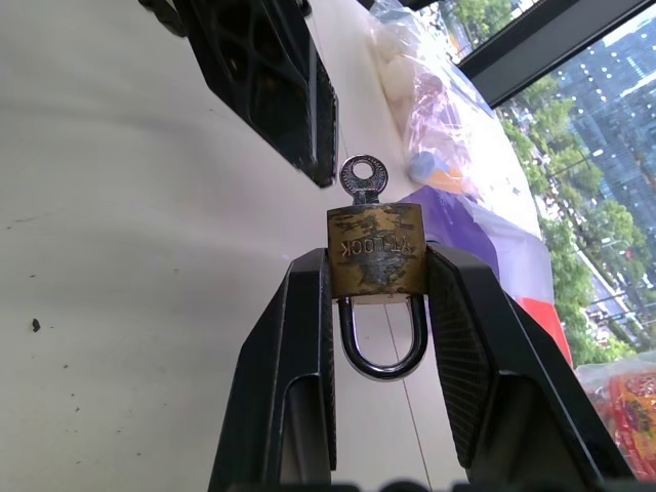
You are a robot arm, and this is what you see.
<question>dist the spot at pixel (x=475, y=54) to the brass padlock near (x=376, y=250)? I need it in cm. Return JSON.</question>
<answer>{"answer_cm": 97.1}</answer>
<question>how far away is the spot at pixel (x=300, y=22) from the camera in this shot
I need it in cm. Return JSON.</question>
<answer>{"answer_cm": 9.2}</answer>
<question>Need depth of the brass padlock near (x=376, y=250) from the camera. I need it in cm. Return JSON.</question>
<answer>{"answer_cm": 9.5}</answer>
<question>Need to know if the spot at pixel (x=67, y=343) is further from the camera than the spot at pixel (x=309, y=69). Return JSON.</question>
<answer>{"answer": true}</answer>
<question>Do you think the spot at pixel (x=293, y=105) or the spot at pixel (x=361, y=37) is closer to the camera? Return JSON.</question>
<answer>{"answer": "spot at pixel (x=293, y=105)"}</answer>
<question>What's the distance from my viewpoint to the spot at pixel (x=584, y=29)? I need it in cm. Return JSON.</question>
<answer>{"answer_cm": 79.7}</answer>
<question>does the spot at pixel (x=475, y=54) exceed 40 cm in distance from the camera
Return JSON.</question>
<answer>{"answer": true}</answer>
